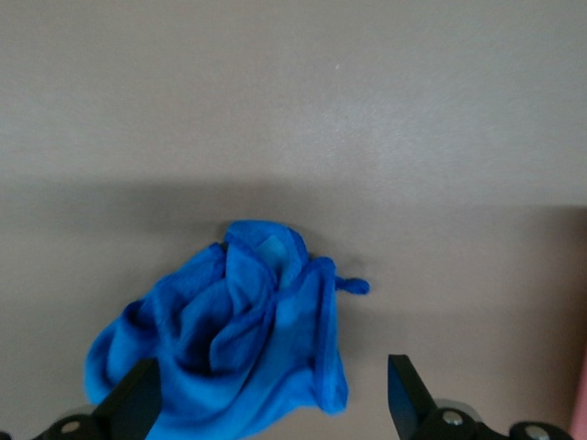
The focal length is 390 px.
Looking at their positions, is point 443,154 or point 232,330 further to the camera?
point 443,154

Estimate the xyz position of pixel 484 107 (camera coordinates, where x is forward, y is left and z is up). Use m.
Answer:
(0.197, -0.099, 0.058)

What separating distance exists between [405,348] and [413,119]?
0.126 m

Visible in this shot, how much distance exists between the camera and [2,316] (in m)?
0.216

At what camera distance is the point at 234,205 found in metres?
0.206

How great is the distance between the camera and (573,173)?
0.659ft

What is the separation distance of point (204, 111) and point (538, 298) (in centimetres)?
20.8

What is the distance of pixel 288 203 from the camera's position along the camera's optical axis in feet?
0.674

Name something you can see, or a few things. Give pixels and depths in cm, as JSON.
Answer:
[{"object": "wad", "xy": [229, 352], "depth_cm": 17.5}]

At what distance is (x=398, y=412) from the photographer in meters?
0.131

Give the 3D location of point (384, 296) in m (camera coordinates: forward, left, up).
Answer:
(0.211, -0.050, -0.042)

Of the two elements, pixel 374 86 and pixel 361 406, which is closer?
pixel 374 86

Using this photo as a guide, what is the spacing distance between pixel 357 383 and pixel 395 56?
179 mm

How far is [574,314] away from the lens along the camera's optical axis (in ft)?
0.694

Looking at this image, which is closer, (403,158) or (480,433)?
(480,433)

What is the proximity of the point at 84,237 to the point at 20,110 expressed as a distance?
0.239 feet

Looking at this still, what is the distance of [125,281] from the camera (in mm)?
212

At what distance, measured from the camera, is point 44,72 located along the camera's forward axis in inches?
7.81
